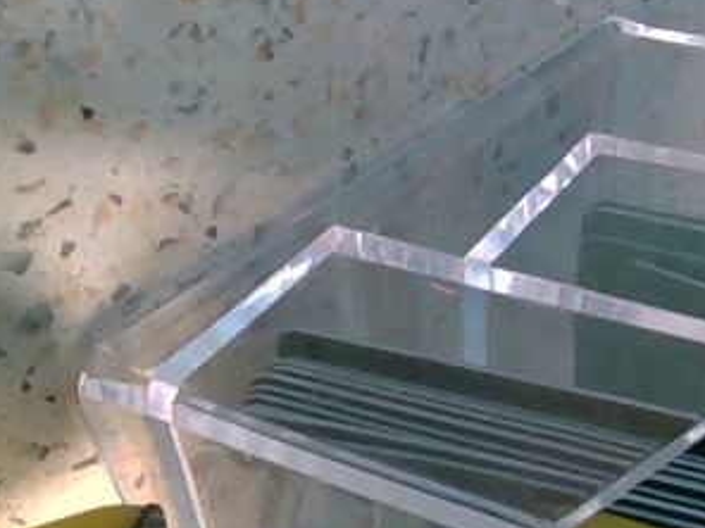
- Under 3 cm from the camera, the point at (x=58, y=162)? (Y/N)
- N
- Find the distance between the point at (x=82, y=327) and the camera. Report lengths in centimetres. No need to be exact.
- approx. 9 cm
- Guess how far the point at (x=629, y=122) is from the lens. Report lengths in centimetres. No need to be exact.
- approx. 14 cm
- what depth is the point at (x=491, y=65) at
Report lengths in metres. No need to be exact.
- approx. 0.12 m
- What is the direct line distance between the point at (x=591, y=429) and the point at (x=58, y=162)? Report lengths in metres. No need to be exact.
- approx. 0.06 m
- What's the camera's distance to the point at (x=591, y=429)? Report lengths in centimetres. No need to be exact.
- approx. 9 cm
